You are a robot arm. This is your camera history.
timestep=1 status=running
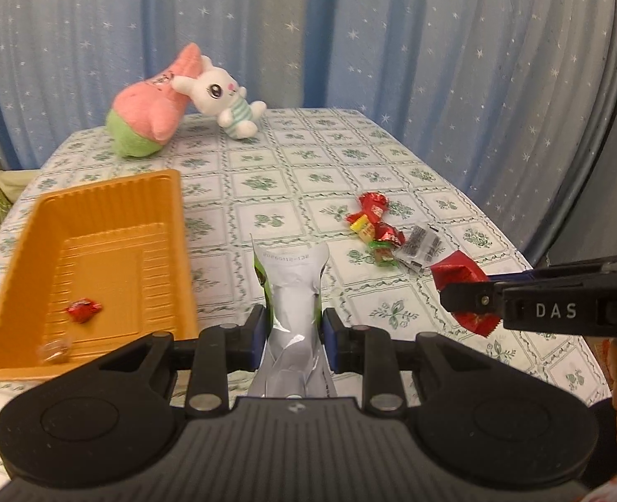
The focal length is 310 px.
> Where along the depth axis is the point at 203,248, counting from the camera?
Somewhere near 36.0 cm.
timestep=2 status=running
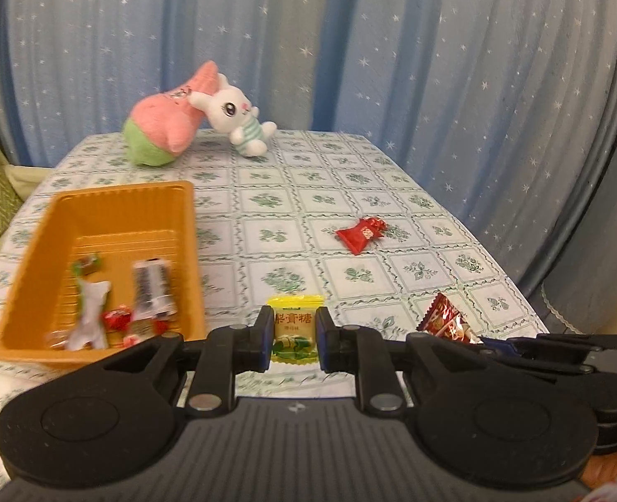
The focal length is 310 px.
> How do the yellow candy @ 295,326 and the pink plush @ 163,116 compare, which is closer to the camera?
The yellow candy is closer.
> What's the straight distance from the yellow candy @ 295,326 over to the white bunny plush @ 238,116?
That's roughly 53.0 cm.
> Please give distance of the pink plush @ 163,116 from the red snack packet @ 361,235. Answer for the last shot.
Close to 40.7 cm.
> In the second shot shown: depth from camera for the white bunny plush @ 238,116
It's roughly 55.8 cm from the lens.
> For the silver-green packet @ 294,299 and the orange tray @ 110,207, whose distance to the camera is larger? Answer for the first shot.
The orange tray, by depth.
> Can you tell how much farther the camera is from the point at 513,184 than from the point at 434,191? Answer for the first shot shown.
Close to 53.7 cm.
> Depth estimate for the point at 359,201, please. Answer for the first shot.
The camera is 44.6 cm from the point at 359,201.
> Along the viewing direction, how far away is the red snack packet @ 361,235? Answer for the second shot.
I'd say 44.2 cm.
